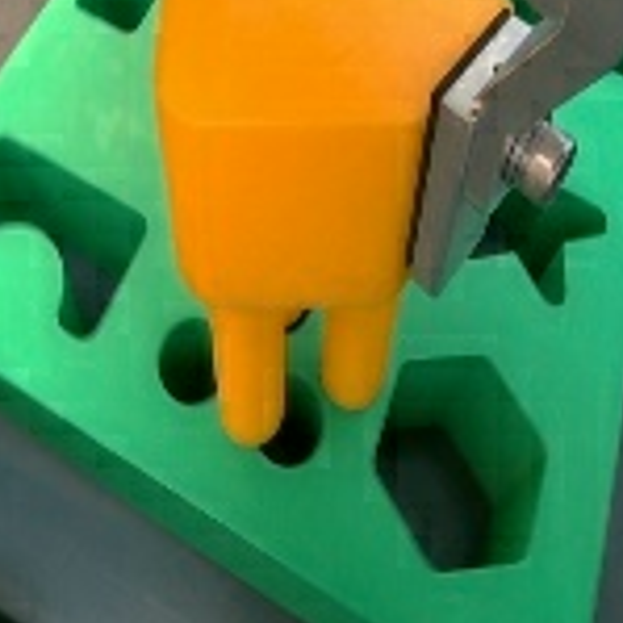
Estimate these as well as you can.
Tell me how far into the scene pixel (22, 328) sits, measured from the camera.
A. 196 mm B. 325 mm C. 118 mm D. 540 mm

A

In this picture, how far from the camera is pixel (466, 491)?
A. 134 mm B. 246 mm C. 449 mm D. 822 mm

B

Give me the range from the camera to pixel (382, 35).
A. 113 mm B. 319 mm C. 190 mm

A

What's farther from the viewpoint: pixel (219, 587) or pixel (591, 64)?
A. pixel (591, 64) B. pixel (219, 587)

B

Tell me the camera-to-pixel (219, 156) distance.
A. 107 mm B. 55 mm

A

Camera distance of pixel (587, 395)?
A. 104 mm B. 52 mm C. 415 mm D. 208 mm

D

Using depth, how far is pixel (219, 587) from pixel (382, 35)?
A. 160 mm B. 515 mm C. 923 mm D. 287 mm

A

